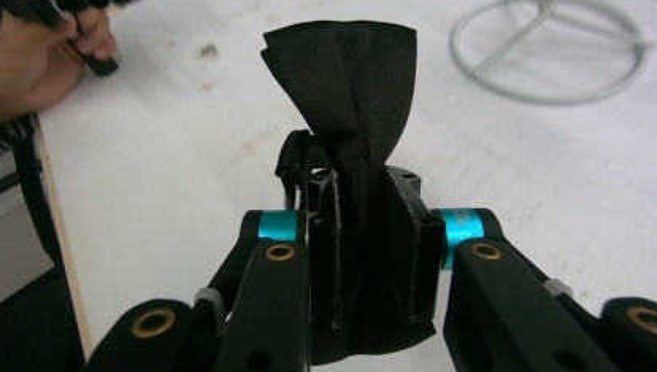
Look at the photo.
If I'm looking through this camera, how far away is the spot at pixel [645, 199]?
Approximately 0.193 m
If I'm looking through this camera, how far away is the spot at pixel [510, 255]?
Approximately 0.069 m
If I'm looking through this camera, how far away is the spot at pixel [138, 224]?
Approximately 0.237 m
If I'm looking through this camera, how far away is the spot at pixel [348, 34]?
Approximately 0.101 m
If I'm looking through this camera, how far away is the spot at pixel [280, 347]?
Approximately 0.048 m
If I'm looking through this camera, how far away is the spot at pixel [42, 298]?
Approximately 0.352 m
